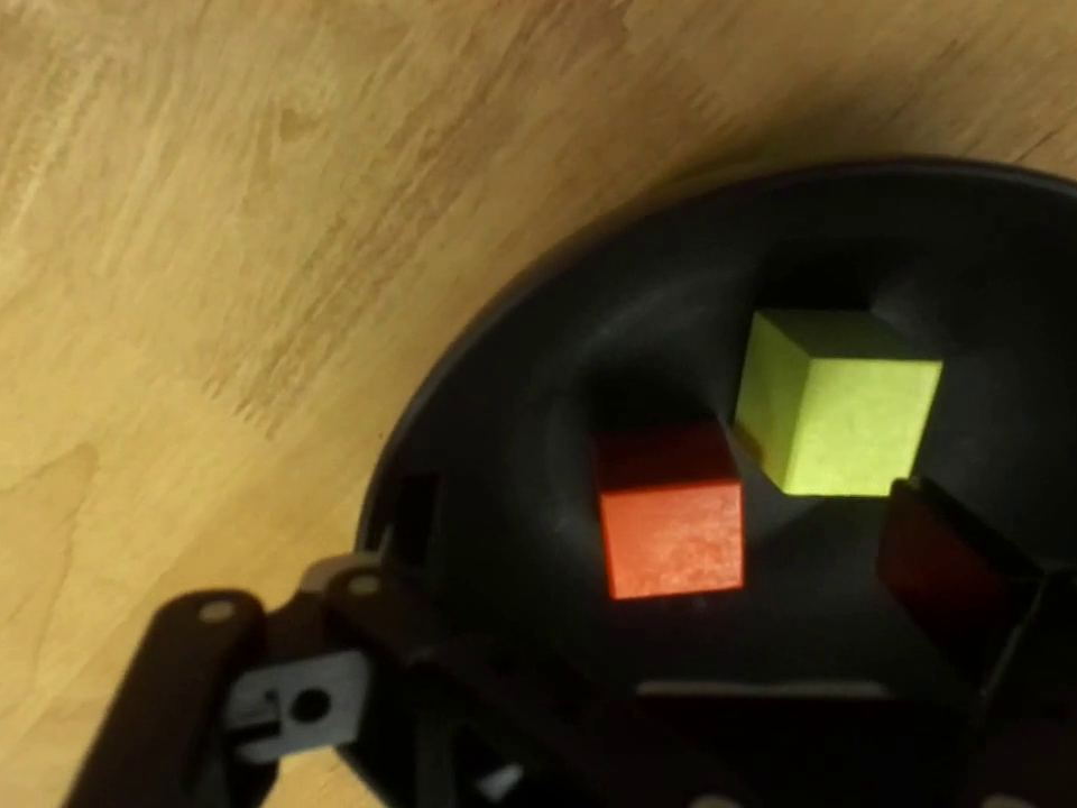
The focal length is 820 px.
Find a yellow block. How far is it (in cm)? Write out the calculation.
Location: (862, 430)
Edges: (817, 495), (853, 312)
Apparent span = √((853 - 817)² + (495 - 312)²) = 187 px
True span ≈ 4.2 cm
Depth = focal length · true span / apparent span = 820 · 4.2 / 187 = 18.4 cm
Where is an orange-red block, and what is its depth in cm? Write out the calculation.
Location: (675, 542)
Edges: (664, 429), (679, 595)
Apparent span = √((679 - 664)² + (595 - 429)²) = 167 px
True span ≈ 3.9 cm
Depth = focal length · true span / apparent span = 820 · 3.9 / 167 = 19.1 cm
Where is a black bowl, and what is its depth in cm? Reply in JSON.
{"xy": [1075, 285], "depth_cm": 16.6}
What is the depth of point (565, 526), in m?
0.218
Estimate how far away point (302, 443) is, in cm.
21.7
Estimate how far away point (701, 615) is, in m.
0.228
